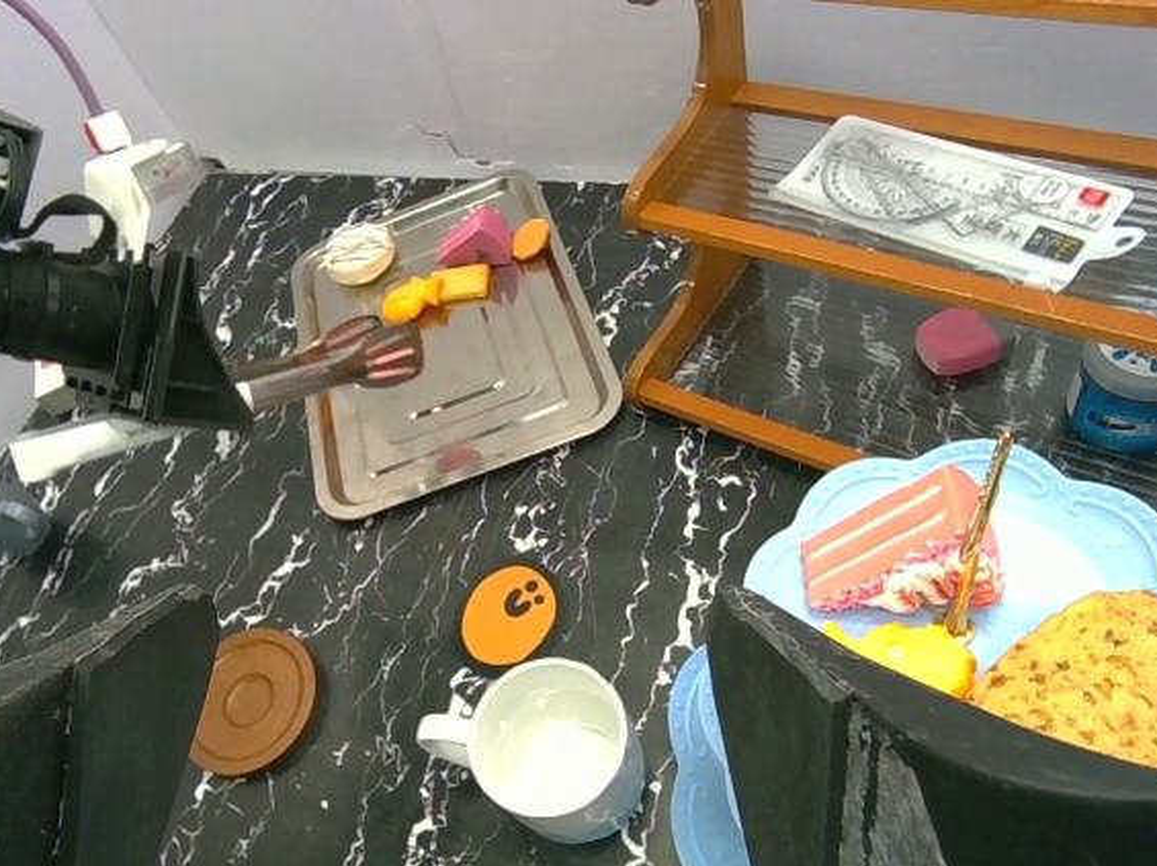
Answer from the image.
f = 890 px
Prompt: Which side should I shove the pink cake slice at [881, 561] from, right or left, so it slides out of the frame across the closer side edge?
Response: Left

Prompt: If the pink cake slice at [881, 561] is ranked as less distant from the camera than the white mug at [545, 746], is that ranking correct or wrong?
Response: Correct

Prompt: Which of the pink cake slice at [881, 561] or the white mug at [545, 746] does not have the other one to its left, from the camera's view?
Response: The white mug

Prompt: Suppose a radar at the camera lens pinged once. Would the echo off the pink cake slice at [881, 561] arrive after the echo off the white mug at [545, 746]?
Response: No

